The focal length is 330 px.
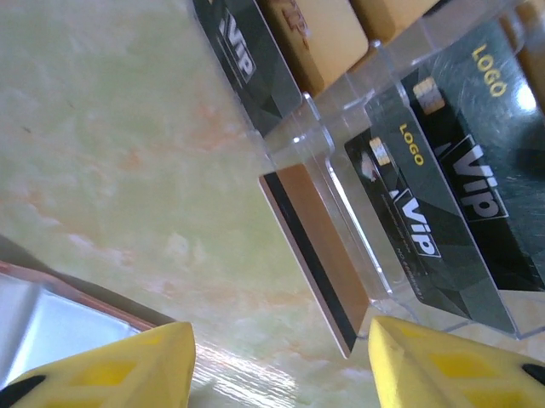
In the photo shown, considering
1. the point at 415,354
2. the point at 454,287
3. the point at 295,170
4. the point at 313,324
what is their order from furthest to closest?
the point at 313,324, the point at 295,170, the point at 454,287, the point at 415,354

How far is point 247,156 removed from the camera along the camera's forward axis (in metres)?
0.186

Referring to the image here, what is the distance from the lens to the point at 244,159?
0.186 m

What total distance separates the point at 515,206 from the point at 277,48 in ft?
0.337

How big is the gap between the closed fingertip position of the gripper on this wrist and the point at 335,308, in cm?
6.0

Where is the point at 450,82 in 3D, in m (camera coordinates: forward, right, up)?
(0.102, 0.055, 0.038)

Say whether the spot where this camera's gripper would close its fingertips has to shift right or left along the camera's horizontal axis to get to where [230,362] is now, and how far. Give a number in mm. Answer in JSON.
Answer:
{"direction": "left", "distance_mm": 28}

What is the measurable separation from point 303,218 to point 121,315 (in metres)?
0.124

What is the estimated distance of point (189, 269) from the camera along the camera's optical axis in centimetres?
19.1

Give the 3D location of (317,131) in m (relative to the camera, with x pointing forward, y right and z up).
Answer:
(0.155, 0.020, 0.034)

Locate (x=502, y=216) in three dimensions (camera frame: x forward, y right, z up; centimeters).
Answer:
(10.5, 7.3, -0.4)

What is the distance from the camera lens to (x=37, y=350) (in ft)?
0.637

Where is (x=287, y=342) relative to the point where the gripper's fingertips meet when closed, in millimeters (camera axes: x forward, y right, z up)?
(97, 5, -43)

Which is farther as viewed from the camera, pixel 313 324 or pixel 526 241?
pixel 313 324

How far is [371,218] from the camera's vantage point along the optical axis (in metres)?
0.178

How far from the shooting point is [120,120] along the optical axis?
18.9cm

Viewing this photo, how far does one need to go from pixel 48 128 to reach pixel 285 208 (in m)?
0.152

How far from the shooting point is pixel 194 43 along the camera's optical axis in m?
0.184

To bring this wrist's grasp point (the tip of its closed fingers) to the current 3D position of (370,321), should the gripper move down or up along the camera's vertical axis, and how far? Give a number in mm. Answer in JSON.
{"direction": "down", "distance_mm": 30}

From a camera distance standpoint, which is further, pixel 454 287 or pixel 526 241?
pixel 454 287

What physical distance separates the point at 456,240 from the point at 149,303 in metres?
0.164

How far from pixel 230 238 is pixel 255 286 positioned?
3.1 centimetres

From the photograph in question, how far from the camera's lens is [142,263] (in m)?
0.192

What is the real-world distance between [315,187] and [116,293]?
131mm

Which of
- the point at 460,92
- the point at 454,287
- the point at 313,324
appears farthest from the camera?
the point at 313,324

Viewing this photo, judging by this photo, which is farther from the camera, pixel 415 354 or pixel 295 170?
pixel 295 170

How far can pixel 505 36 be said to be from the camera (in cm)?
8.9
